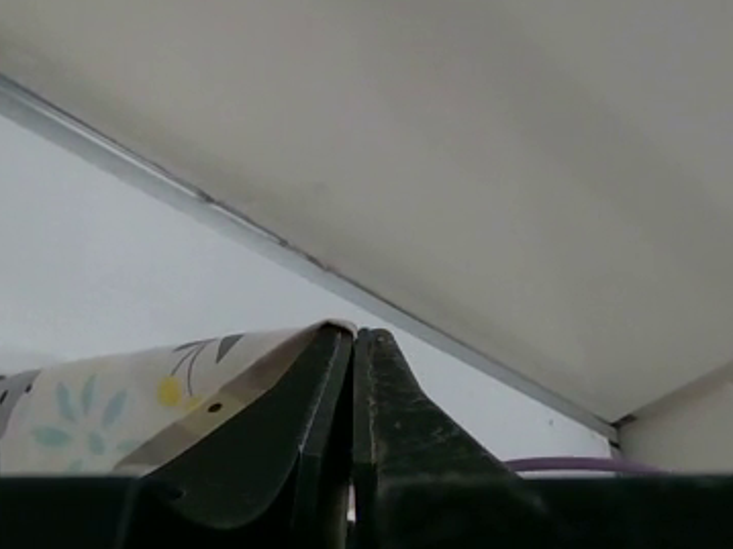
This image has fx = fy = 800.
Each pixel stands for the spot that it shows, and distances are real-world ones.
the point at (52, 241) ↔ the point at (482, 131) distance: 13 inches
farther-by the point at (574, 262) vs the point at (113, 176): 6 inches
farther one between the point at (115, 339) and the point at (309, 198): The point at (309, 198)
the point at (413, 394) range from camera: 4 inches
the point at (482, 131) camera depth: 25 inches
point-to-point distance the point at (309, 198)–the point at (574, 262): 11 inches
